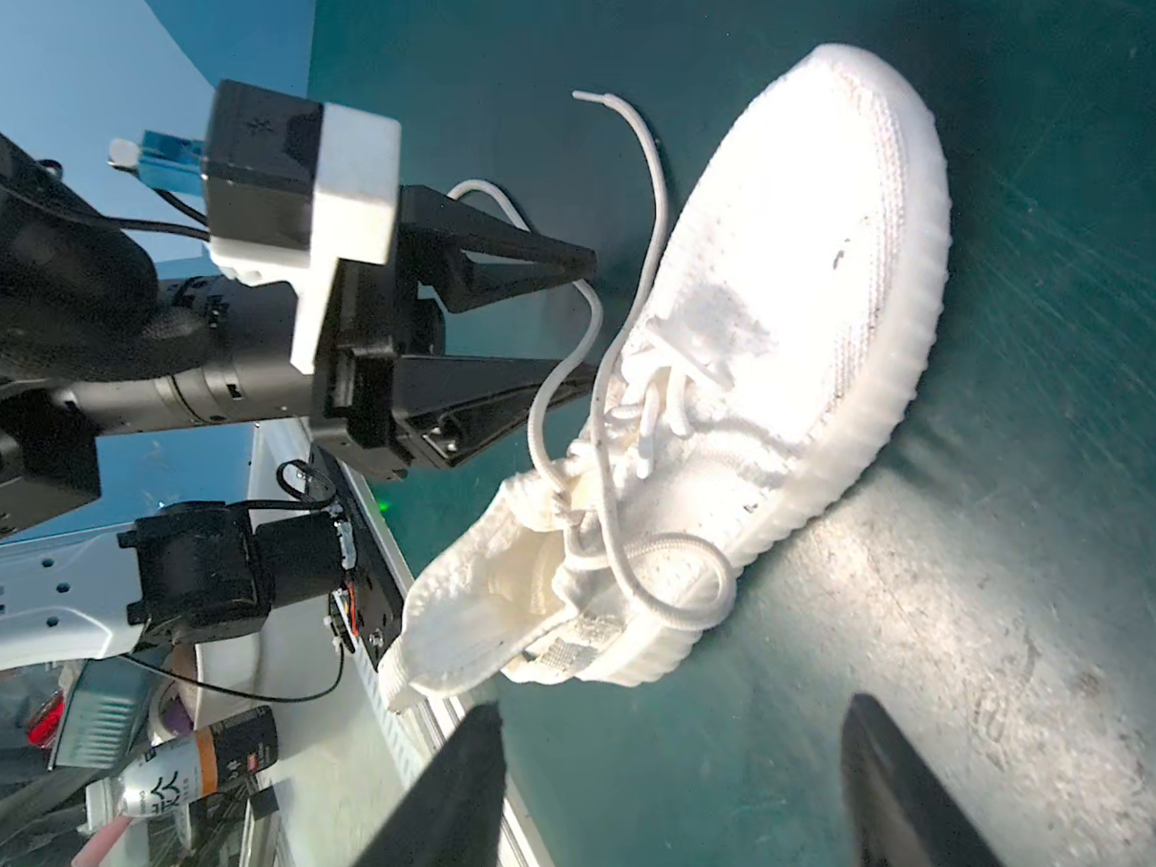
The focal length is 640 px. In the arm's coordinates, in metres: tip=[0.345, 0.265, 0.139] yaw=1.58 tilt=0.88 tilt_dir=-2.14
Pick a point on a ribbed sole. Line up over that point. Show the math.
Ribbed sole: at (650, 649)
Going straight down, the gripper lands at: (967, 543)
Error right in the picture ≈ -0.101 m
Error up in the picture ≈ -0.051 m
Picture right, in the arm's axes = (cos(yaw), sin(yaw)) = (cos(1.58), sin(1.58)) = (-0.009, 1.000)
Picture up, in the arm's axes = (-sin(yaw), cos(yaw)) = (-1.000, -0.009)
Move = error right × picture right + error up × picture up = -0.101 × (-0.009, 1.000) + (-0.051) × (-1.000, -0.009) = (0.052, -0.101) m
New position = tip + move = (0.345, 0.265) + (0.052, -0.101) = (0.397, 0.164) m
Distance to move = √(0.052² + (-0.101)²) = 0.114 m
Lined up before the move (within 0.02 m)? 0.114 ≥ 0.02, so no
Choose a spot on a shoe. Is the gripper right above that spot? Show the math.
Shoe: at (765, 359)
Going straight down, the gripper lands at: (967, 543)
Error right in the picture ≈ -0.046 m
Error up in the picture ≈ 0.049 m
Picture right, in the arm's axes = (cos(yaw), sin(yaw)) = (cos(1.58), sin(1.58)) = (-0.009, 1.000)
Picture up, in the arm's axes = (-sin(yaw), cos(yaw)) = (-1.000, -0.009)
Move = error right × picture right + error up × picture up = -0.046 × (-0.009, 1.000) + 0.049 × (-1.000, -0.009) = (-0.049, -0.046) m
New position = tip + move = (0.345, 0.265) + (-0.049, -0.046) = (0.296, 0.219) m
Distance to move = √((-0.049)² + (-0.046)²) = 0.067 m
Lined up (within 0.02 m)? 0.067 ≥ 0.02, so no
